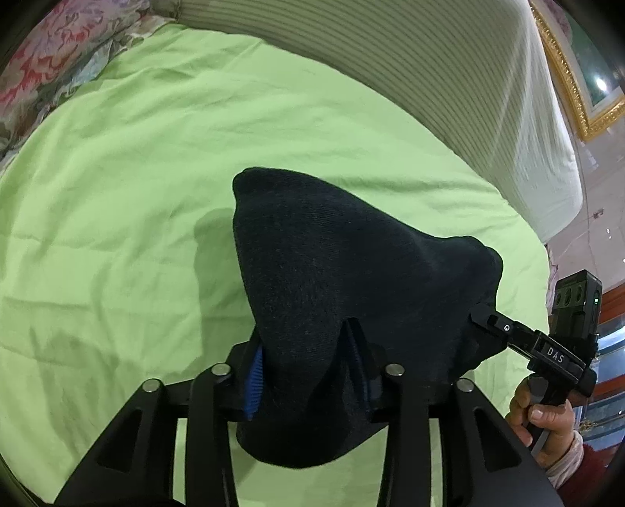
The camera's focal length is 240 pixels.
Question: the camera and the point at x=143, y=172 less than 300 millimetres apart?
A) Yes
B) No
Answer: A) Yes

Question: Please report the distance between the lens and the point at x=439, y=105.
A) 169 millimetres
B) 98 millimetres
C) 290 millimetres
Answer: C) 290 millimetres

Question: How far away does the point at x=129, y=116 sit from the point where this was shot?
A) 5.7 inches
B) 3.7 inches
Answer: A) 5.7 inches

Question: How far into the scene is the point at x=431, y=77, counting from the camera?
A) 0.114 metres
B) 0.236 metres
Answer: B) 0.236 metres

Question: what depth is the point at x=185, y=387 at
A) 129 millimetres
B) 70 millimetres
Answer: B) 70 millimetres

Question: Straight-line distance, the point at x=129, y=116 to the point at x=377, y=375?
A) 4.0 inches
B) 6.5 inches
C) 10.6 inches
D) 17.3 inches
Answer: C) 10.6 inches

